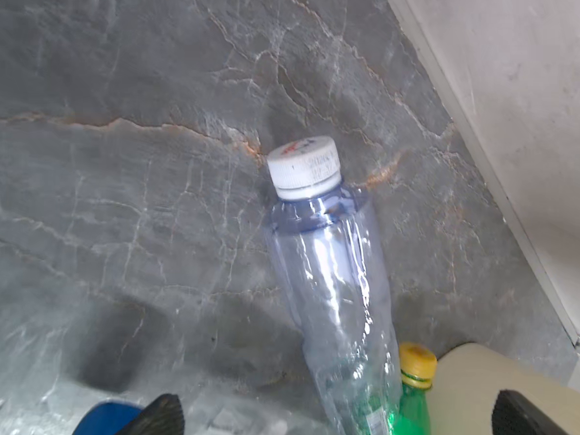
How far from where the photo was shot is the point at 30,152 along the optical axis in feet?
0.44

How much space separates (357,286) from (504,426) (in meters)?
0.08

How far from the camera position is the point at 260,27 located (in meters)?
0.16

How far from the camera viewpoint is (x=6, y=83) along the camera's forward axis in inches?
4.98

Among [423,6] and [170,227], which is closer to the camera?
[170,227]

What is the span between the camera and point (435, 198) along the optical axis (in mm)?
250

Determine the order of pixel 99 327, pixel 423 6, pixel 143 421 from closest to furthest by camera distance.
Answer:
pixel 143 421
pixel 99 327
pixel 423 6

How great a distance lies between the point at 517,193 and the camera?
0.32 meters

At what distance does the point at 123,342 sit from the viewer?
16.1 cm

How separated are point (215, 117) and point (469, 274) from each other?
27.3 centimetres

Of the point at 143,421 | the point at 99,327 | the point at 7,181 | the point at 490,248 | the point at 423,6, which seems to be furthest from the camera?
the point at 490,248

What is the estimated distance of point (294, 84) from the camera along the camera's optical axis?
0.17 m

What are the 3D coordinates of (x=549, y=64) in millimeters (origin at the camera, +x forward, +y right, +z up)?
(187, 165, 91)

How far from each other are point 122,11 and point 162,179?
0.06 m

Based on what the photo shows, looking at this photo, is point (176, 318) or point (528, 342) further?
point (528, 342)

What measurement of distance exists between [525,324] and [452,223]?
0.27m

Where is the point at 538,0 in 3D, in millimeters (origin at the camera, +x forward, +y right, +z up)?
(162, 135, 111)

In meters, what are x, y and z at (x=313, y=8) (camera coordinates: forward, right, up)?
(0.170, 0.013, 0.099)

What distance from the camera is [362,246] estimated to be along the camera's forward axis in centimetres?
15.5

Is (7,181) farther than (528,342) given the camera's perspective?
No

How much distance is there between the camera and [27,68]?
128mm

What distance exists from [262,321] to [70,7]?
0.15 metres

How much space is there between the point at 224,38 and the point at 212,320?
128 millimetres
